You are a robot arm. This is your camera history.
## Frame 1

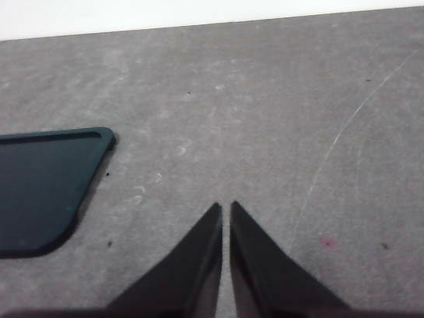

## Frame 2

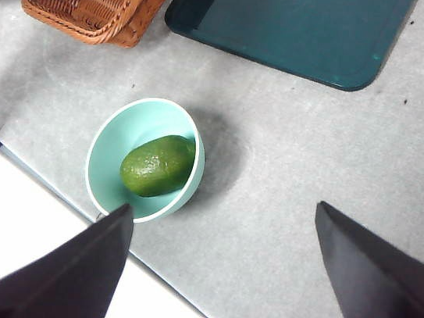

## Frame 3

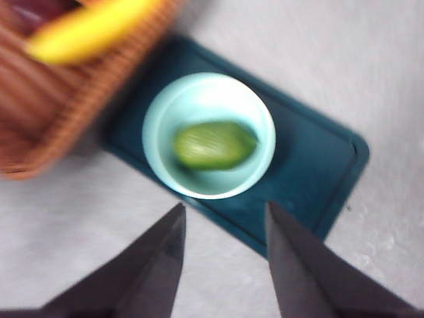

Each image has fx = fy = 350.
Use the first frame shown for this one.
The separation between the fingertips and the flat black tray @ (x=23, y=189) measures 27.0 centimeters.
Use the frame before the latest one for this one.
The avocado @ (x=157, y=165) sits 20.9 centimeters from the gripper's fingertips.
